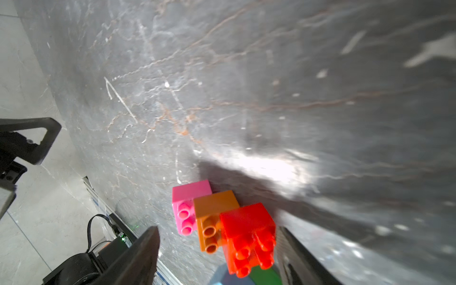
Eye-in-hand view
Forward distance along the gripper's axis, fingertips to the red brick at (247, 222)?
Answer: Approximately 0.7 cm
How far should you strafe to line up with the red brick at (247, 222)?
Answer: Right: 1.7 cm
